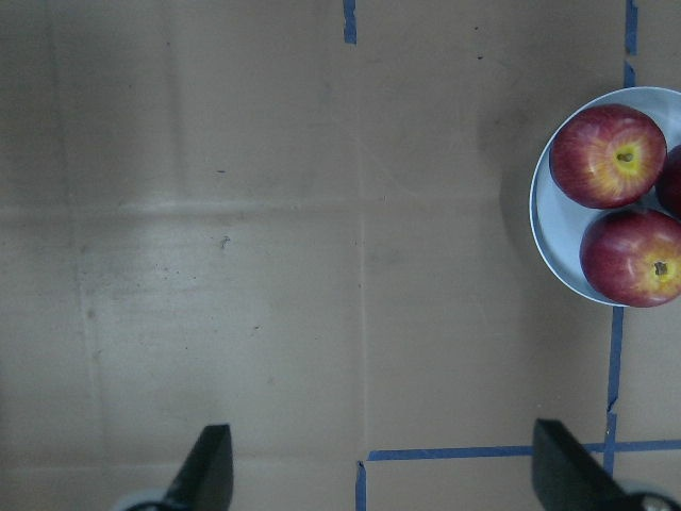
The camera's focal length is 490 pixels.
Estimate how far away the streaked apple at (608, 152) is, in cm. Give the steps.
Actual size ≈ 7.5 cm
Opposite edges: (608, 104), (608, 208)
Apparent size = 208 − 104 = 104 px
Distance = focal length × actual size ÷ apparent size = 490 × 7.5 ÷ 104 = 35.3 cm
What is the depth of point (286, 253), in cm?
43.2
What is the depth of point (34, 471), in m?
0.461
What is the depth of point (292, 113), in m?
0.413
